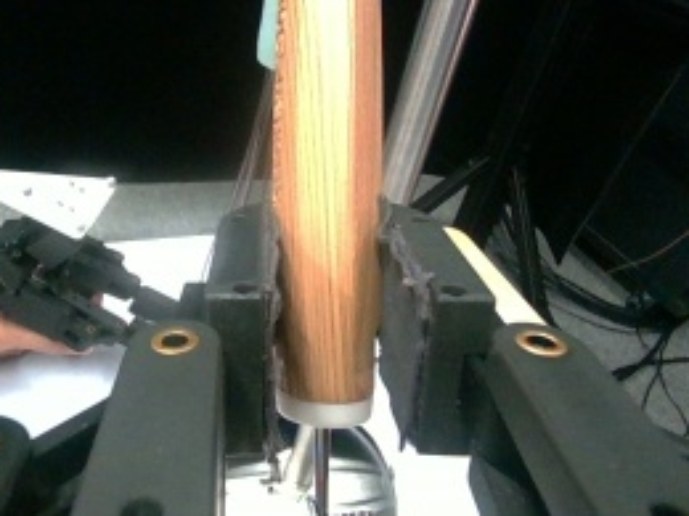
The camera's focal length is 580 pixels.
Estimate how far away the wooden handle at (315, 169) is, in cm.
10.4
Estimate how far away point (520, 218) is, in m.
1.471
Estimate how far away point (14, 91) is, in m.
1.232
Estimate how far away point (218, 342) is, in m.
0.072
